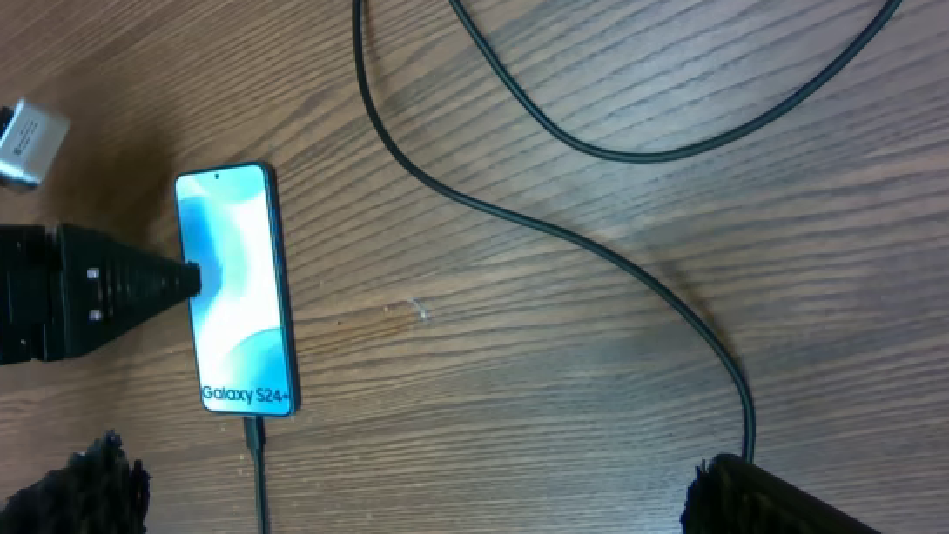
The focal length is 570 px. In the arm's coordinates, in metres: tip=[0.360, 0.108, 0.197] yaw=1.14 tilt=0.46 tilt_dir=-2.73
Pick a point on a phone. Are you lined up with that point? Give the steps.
Phone: at (228, 209)
Where the gripper would land: (572, 296)
Gap right in the image ≈ -0.207 m
Gap up in the image ≈ 0.041 m
Image right, in the arm's axes = (cos(yaw), sin(yaw)) = (cos(1.14), sin(1.14)) = (0.418, 0.909)
Image up, in the arm's axes = (-sin(yaw), cos(yaw)) = (-0.909, 0.418)
Move = gap right · image right + gap up · image up = -0.207 · (0.418, 0.909) + 0.041 · (-0.909, 0.418) = (-0.124, -0.171) m
New position = tip + move = (0.360, 0.108) + (-0.124, -0.171) = (0.236, -0.063) m
Distance to move = √((-0.124)² + (-0.171)²) = 0.211 m
Lined up (within 0.02 m)? 0.211 ≥ 0.02, so no
